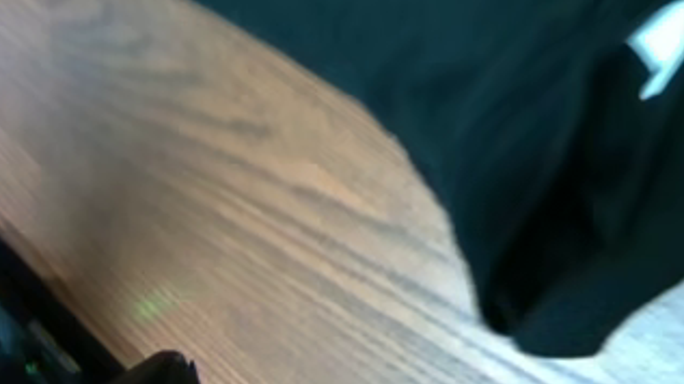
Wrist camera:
Question: What depth would a depth sensor at the camera report for point <445, 89>? Measure in centimetres. No need to be exact.
Answer: 22 centimetres

Question: How far does the camera sit from point <415, 378>? Measure in centimetres. No need to be exact.
Answer: 29 centimetres

Question: Guess how far point <72, 100> is from the lens. Measure in centimetres. No need to be exact.
Answer: 39 centimetres

Question: is point <242, 262> more distant from the lens than point <480, 339>
(Y/N)
Answer: Y

Question: Between point <641, 354> and point <70, 147>, which is nearer the lens?
Answer: Point <641, 354>

